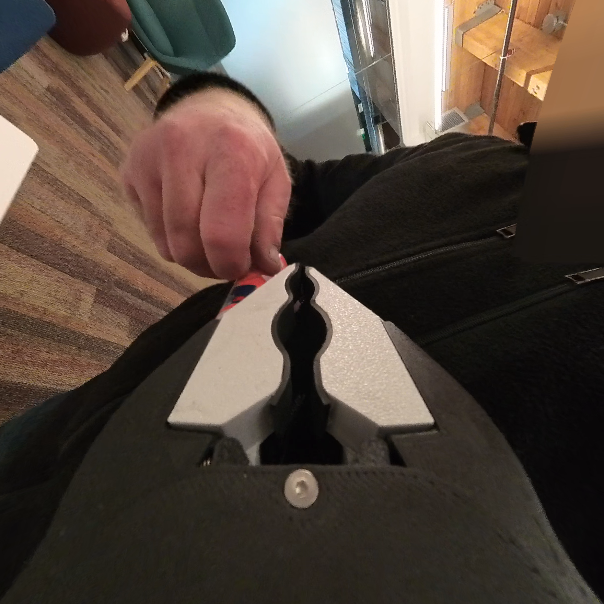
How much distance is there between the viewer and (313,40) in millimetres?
2912

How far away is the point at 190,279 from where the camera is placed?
6.951 ft

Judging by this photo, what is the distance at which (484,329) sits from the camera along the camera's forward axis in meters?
0.17

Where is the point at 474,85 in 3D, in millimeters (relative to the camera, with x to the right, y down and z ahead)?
(2196, -2756, 3462)

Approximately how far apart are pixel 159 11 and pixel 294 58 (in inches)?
53.06

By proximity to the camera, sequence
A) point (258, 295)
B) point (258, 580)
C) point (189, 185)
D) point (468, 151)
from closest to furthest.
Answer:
point (258, 580) < point (258, 295) < point (189, 185) < point (468, 151)

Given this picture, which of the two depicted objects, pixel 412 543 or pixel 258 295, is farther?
pixel 258 295

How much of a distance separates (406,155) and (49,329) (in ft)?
4.62

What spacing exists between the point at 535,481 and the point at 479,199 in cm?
19.5

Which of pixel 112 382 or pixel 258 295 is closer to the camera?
pixel 258 295

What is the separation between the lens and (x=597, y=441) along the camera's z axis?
13.4cm

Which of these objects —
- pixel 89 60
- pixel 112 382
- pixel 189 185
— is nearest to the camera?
pixel 189 185

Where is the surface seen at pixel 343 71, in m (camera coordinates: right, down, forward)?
(0.491, -2.698, 3.191)

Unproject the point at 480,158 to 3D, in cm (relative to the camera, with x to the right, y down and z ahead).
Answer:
(16.3, -13.1, 24.9)

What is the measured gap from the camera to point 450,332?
175 mm

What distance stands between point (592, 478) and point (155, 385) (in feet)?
0.64

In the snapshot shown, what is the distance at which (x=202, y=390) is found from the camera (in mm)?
72

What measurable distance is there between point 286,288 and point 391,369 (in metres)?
0.05

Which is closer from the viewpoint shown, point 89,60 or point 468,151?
point 468,151

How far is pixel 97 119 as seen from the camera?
5.898 feet

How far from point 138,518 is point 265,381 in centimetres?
3.6

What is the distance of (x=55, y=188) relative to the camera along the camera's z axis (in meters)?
1.36

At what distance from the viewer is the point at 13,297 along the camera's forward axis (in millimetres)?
1042
